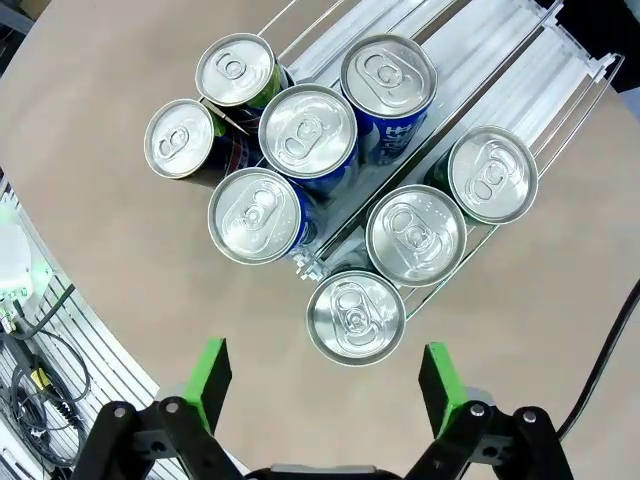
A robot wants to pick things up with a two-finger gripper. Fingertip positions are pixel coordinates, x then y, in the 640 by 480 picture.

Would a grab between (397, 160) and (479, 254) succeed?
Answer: Yes

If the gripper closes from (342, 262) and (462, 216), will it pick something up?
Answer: No

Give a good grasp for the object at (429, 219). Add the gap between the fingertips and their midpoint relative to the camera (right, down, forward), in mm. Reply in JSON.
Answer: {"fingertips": [[364, 190], [454, 279]], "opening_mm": 75, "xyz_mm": [53, -8, 204]}

